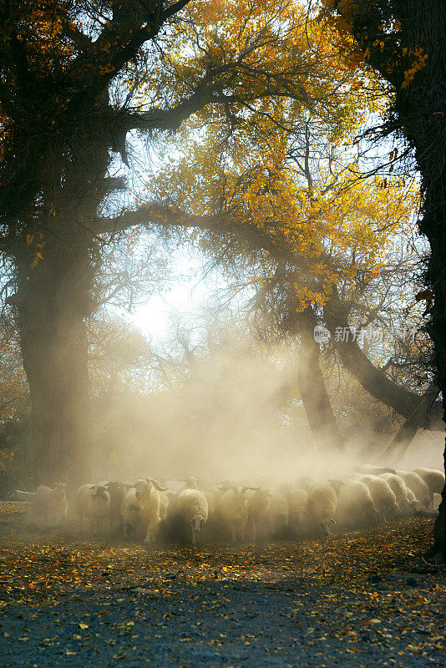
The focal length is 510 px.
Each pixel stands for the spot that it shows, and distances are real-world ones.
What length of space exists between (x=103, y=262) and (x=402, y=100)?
781 centimetres

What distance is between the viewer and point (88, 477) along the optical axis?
12.9m

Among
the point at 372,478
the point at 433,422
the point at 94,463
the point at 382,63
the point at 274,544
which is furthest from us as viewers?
the point at 94,463

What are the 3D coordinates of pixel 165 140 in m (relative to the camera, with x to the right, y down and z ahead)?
(-1.50, -5.07, 13.28)

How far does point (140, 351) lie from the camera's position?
3428 cm

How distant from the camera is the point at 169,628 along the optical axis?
4566mm

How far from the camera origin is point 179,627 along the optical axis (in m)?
4.59

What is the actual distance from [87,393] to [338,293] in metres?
9.47

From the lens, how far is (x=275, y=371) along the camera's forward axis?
93.5 ft

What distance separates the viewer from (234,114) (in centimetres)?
1293

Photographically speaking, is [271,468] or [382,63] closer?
[382,63]

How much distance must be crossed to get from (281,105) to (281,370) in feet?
55.6

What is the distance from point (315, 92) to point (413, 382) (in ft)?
44.9

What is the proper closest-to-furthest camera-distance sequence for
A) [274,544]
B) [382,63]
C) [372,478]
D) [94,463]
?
[382,63]
[274,544]
[372,478]
[94,463]

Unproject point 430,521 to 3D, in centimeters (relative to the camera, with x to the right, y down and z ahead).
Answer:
(462, 418, 1128)

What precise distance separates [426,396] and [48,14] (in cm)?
1395

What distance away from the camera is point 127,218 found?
1323 cm

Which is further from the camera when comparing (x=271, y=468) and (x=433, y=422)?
(x=271, y=468)

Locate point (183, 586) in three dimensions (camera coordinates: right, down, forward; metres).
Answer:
(-0.48, 3.06, 6.12)

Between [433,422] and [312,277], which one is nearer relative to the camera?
[312,277]

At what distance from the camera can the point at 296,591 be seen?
5.89 m

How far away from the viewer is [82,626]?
4.59 metres

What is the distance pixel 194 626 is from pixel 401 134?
6.87 meters
